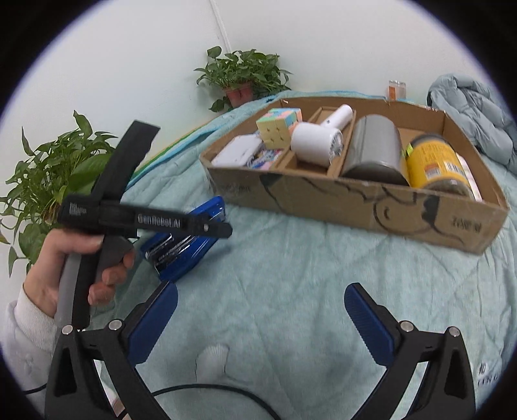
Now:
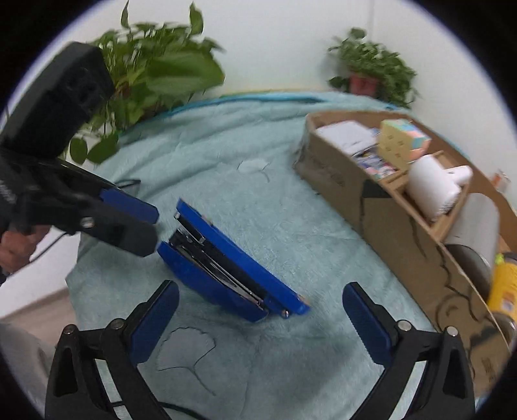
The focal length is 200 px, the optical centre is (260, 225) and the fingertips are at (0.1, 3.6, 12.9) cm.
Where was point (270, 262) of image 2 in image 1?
[230, 270]
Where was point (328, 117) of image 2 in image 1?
[217, 145]
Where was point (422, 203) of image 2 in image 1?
[316, 159]
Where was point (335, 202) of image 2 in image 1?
[254, 204]
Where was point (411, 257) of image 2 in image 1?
[328, 201]
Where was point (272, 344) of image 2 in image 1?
[266, 322]
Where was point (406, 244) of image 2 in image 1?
[315, 197]
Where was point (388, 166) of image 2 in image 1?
[280, 151]
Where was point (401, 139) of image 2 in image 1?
[276, 126]
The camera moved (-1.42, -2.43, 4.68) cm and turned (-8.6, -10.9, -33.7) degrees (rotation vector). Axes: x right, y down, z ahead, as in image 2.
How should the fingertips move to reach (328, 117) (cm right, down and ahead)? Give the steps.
Match in image 1: (217, 145)
Lens distortion: too large to triangulate
Estimated depth ≈ 21.4 cm
Right of the camera ≈ 8.5 cm
Down from the camera ≈ -13.7 cm
Offset = (right, down, depth) − fingertips = (8.5, -13.7, 21.4) − (0.1, 3.6, 12.9) = (8.4, -17.3, 8.5) cm
Between the fingers? no
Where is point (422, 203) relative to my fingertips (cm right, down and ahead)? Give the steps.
Match in image 1: (316, 159)
Lens distortion: too large to triangulate
Estimated depth ≈ 15.1 cm
Right of the camera ≈ 16.3 cm
Down from the camera ≈ -2.3 cm
Offset = (right, down, depth) − fingertips = (16.3, -2.3, 15.1) − (0.1, 3.6, 12.9) = (16.2, -5.9, 2.2) cm
Between the fingers? no
